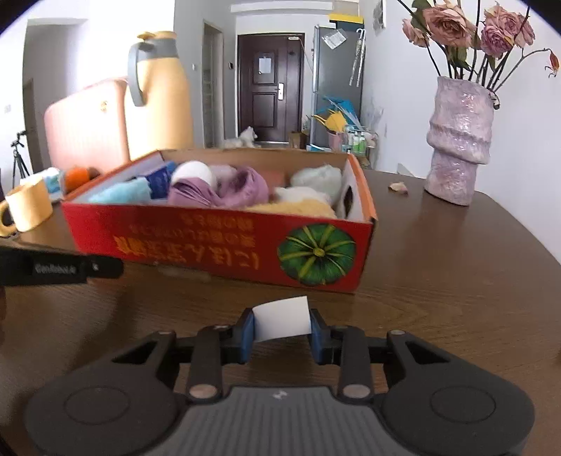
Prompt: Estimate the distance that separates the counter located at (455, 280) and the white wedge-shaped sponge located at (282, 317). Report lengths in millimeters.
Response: approx 212mm

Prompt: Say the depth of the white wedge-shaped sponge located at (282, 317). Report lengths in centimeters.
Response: 12.6cm.

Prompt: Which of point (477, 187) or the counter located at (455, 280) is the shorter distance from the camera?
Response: Should be the counter located at (455, 280).

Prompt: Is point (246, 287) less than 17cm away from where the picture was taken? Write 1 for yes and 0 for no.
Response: 0

